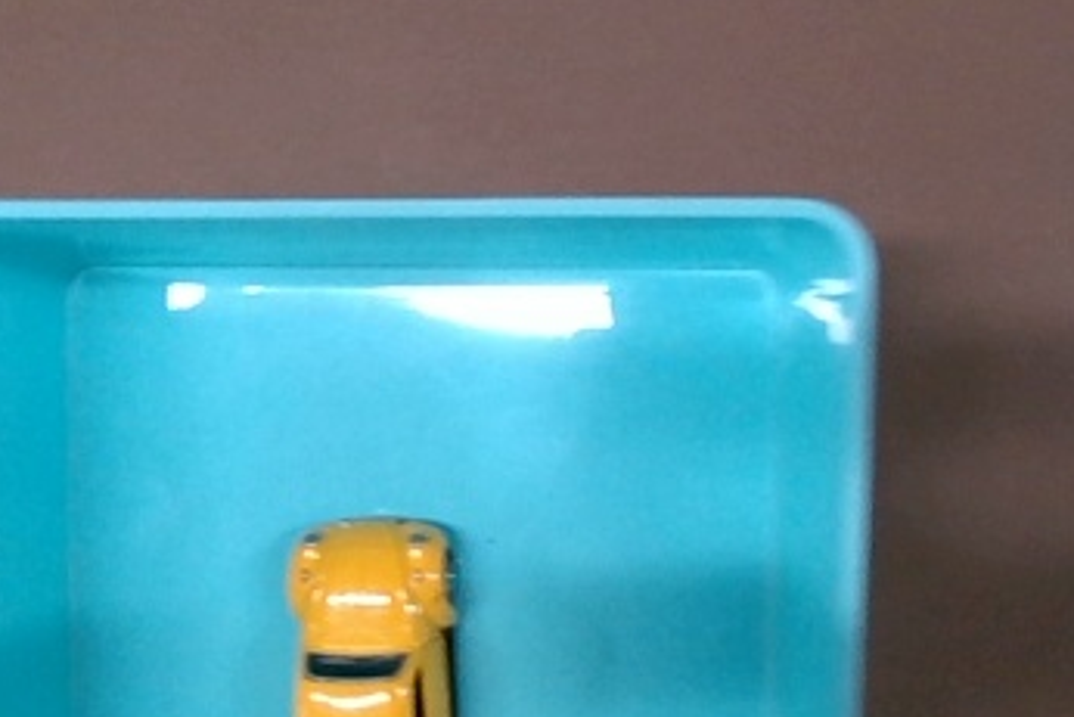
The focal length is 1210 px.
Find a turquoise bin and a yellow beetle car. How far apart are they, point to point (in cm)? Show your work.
Turquoise bin: pixel (88, 408), depth ≈ 37.7 cm
Yellow beetle car: pixel (364, 578), depth ≈ 34.4 cm
Difference across the image ≈ 10.4 cm
Depth difference = 37.7 − 34.4 = 3.3 cm
Straight-line distance = √(difference across the image² + depth difference²) = √(10.4² + 3.3²) = 10.9 cm
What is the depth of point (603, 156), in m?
0.35
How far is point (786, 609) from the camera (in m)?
0.35
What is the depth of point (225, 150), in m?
0.37
